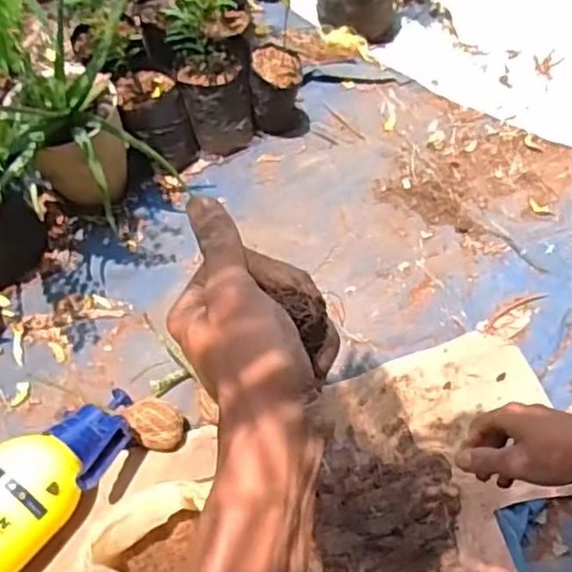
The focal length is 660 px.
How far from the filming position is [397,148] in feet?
4.135

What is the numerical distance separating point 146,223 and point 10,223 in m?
0.210

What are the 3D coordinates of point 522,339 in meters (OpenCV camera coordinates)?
(0.368, 0.083, 1.004)

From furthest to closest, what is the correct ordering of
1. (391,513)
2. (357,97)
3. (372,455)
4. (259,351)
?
(357,97), (372,455), (391,513), (259,351)

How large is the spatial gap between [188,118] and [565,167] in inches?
27.13

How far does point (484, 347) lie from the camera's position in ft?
3.255

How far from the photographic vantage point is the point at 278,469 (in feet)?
0.927

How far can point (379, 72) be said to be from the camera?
1.349 meters

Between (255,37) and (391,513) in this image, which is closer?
(391,513)

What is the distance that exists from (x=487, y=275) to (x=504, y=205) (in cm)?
16.4

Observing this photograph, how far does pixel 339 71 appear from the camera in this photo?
4.408ft

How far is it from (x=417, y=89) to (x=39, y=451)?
96.9 cm

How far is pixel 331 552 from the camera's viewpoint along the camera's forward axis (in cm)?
79.3

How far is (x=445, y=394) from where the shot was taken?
3.136ft

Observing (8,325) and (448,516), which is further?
(8,325)

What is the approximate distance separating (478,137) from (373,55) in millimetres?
296

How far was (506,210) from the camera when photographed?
116.1cm

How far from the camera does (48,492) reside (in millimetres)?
816

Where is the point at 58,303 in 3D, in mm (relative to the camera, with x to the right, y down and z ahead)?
(-360, 30, 1077)

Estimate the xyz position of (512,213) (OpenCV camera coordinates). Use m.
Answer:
(0.399, -0.127, 1.154)

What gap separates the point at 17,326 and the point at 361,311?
1.776 feet

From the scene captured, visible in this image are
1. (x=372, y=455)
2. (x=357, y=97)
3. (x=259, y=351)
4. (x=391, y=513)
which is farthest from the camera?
(x=357, y=97)

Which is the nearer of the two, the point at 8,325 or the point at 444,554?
the point at 444,554
